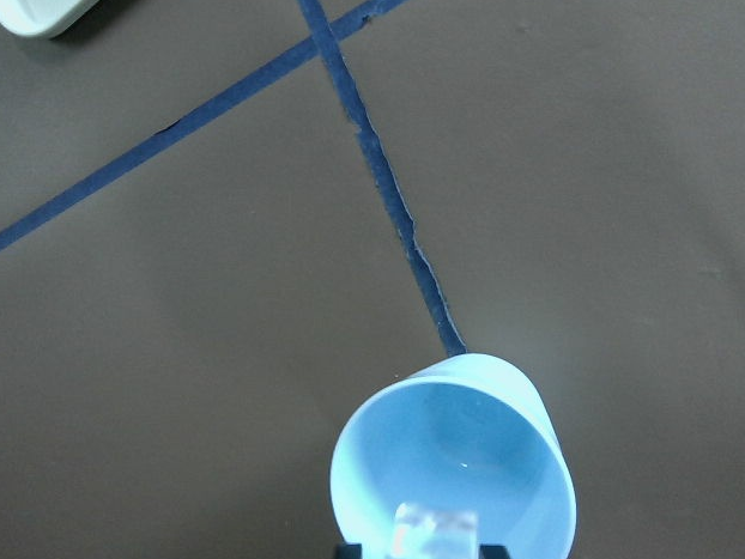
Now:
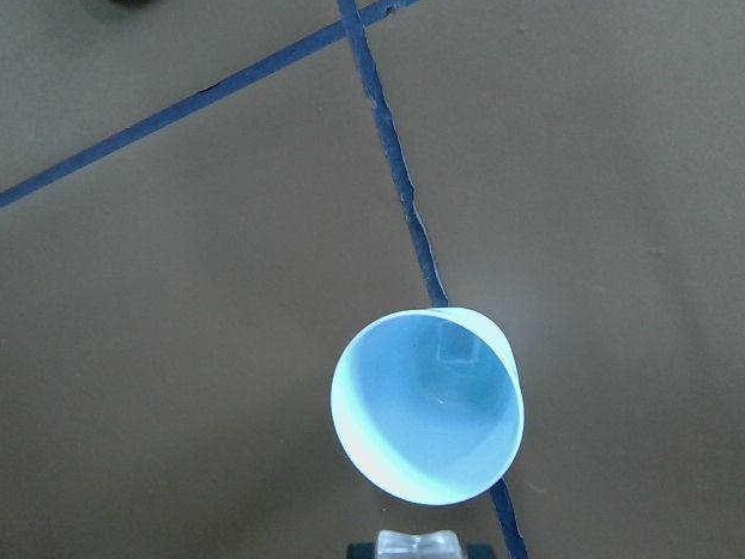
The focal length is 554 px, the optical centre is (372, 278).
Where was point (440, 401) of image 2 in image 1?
[468, 468]
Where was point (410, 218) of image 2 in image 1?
[411, 256]
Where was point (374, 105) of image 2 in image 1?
[358, 130]
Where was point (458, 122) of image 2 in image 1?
[456, 141]
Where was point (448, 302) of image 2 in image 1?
[465, 349]
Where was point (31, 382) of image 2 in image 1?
[1, 472]
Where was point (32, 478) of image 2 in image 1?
out of view
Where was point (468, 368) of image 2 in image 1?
[493, 424]
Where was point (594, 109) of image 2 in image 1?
[616, 111]
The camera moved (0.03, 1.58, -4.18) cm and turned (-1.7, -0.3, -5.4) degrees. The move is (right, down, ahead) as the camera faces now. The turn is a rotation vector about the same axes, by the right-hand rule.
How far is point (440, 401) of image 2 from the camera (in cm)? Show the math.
Same point in image 1: (468, 468)
Lens distortion: small
Corrected for the turn = (468, 468) rotated by (1.7, 0.3, 5.4) degrees = (453, 458)
Disparity in y = 458 - 401 = 57 px
Pixels from centre = 458 - 278 = 180 px
Depth = (focal length * move down - pixels from centre * move ahead) / disparity = (554 * 1.58 - 180 * (-4.18)) / 57 = (875.32 - (-752.4)) / 57 = 1627.72 / 57 = 28.6 cm
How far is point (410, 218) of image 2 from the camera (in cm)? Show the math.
Same point in image 1: (411, 256)
Lens distortion: small
Corrected for the turn = (411, 256) rotated by (1.7, 0.3, 5.4) degrees = (417, 243)
Disparity in y = 243 - 218 = 25 px
Pixels from centre = 243 - 278 = -35 px
Depth = (focal length * move down - pixels from centre * move ahead) / disparity = (554 * 1.58 - (-35) * (-4.18)) / 25 = (875.32 - 146.3) / 25 = 729.02 / 25 = 29.2 cm
